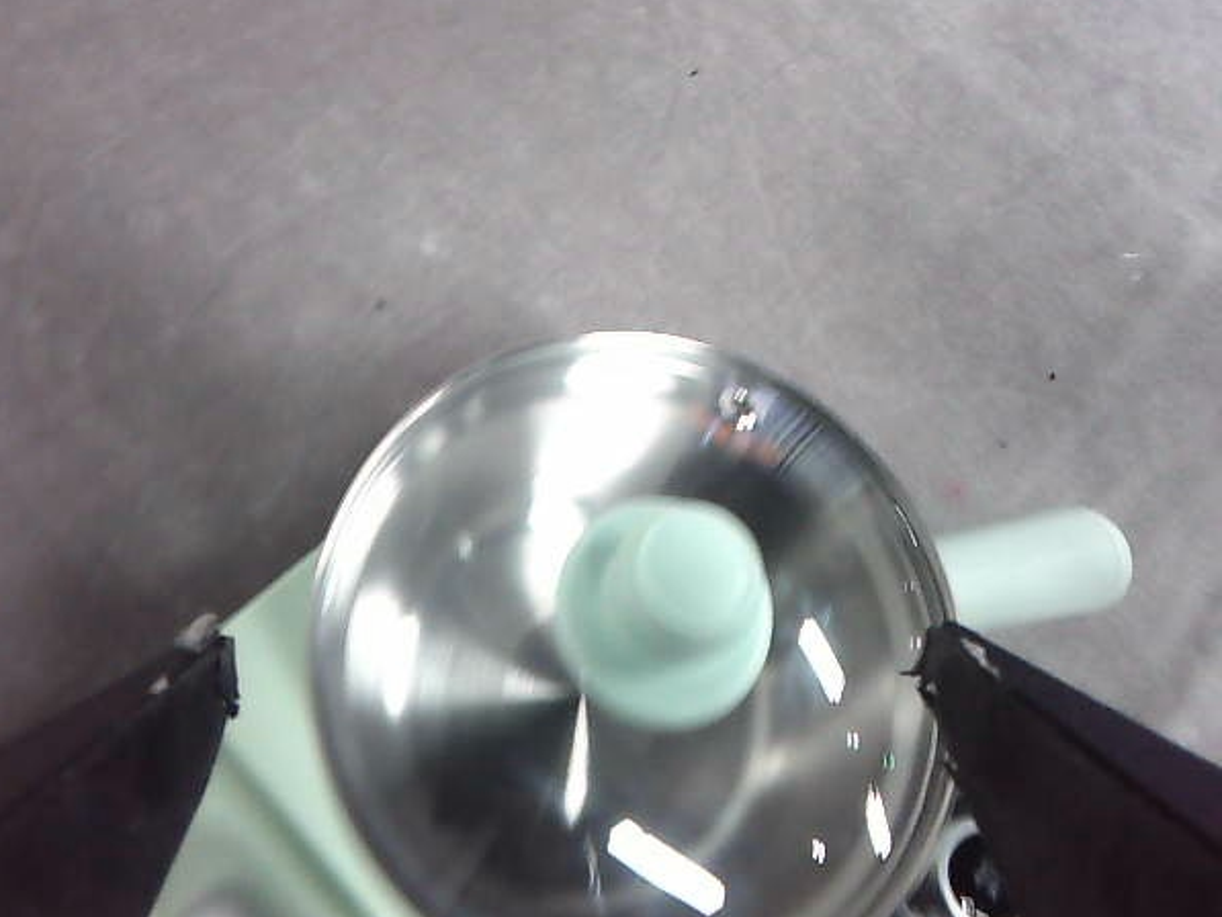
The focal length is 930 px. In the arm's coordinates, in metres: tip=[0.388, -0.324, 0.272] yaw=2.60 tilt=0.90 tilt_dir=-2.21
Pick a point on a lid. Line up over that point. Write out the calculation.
Lid: at (629, 594)
Spot straight below the gripper: (530, 804)
Gap right in the picture ~ 0.014 m
Gap up in the picture ~ 0.028 m
Picture right, in the arm's axes = (cos(yaw), sin(yaw)) = (cos(2.60), sin(2.60)) = (-0.857, 0.516)
Picture up, in the arm's axes = (-sin(yaw), cos(yaw)) = (-0.516, -0.857)
Move = gap right * picture right + gap up * picture up = 0.014 * (-0.857, 0.516) + 0.028 * (-0.516, -0.857) = (-0.026, -0.017) m
Goal = tip + move = (0.388, -0.324) + (-0.026, -0.017) = (0.362, -0.341) m
Distance to move = sqrt((-0.026)**2 + (-0.017)**2) = 0.031 m
Lined up before the move (within 0.02 m)? 0.031 >= 0.02, so no
